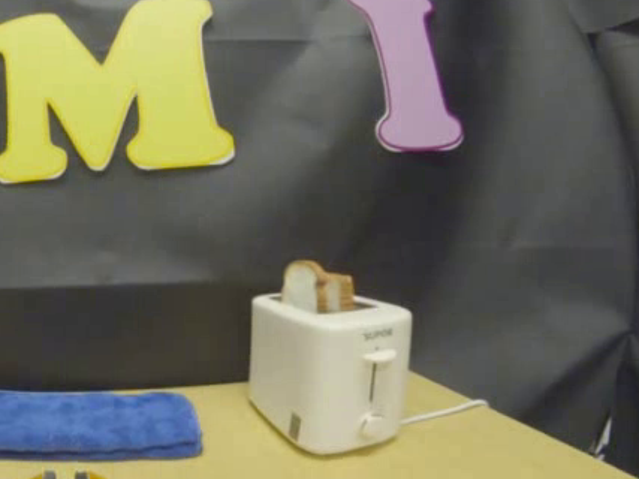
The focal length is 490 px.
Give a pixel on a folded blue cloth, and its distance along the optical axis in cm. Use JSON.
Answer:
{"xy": [48, 421], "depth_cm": 45.6}

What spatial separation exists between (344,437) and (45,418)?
0.34 metres

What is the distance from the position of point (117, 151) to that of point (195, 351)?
34.5 centimetres

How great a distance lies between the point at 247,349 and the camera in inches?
27.72

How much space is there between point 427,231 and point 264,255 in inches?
10.28

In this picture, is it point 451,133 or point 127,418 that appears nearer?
point 127,418

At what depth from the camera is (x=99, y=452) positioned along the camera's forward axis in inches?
17.01

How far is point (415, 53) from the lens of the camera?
74.3 centimetres

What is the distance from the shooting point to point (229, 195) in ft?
2.25

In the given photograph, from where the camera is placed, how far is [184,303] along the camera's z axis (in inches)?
26.43

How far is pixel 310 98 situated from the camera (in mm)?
711

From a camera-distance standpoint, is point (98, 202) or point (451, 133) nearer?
point (98, 202)

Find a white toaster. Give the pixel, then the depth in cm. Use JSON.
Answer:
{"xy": [328, 373], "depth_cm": 48.2}

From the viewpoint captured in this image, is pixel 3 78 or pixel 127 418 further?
pixel 3 78

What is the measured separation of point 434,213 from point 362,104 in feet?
0.67

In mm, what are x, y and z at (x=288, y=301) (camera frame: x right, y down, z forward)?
(-40, 88, 639)

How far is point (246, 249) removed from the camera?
69.2 centimetres

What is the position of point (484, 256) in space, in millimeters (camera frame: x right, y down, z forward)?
(277, 20, 782)

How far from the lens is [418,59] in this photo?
0.74 meters
